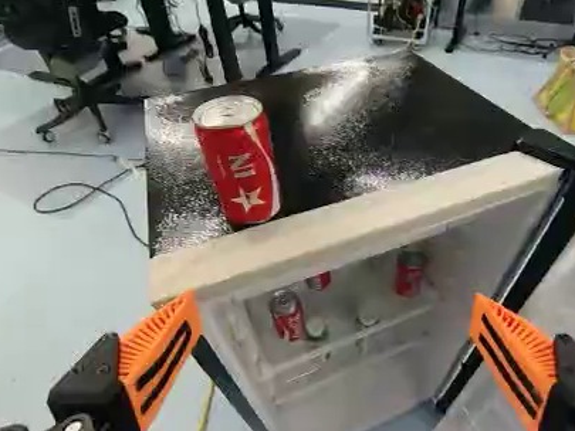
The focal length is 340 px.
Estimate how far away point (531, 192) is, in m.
0.375
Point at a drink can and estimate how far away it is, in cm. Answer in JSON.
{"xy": [412, 261], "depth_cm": 66.3}
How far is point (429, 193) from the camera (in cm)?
35.0
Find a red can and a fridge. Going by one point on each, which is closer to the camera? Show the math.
Red can: at (232, 124), depth ≈ 25.7 cm
Fridge: at (531, 228), depth ≈ 44.2 cm
Comparison: 25.7 < 44.2
Closer to the camera: red can
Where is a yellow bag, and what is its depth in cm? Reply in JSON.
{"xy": [572, 98], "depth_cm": 184.2}
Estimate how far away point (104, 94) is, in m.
2.109
